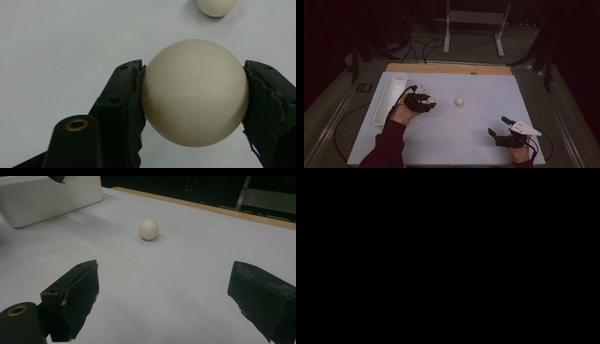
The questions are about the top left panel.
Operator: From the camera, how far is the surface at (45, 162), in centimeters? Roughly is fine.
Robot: 6
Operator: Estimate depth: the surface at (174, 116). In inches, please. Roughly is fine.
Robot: 3
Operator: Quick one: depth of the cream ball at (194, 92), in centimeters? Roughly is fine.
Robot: 8
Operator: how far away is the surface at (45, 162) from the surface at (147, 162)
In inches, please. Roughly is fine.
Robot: 6
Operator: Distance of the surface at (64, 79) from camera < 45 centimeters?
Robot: yep
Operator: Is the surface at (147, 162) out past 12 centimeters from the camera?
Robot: yep
